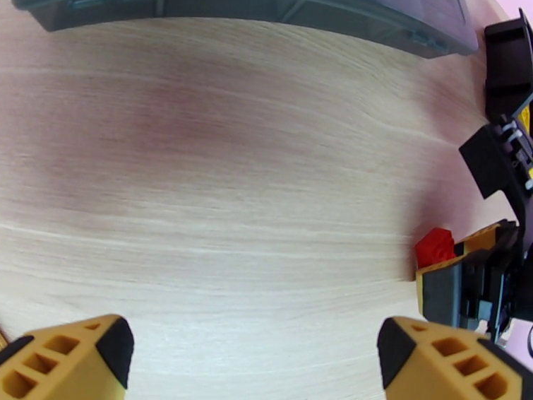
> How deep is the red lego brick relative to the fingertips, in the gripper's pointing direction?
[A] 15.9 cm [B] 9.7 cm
[B] 9.7 cm
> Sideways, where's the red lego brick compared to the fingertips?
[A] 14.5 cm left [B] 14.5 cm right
[B] 14.5 cm right
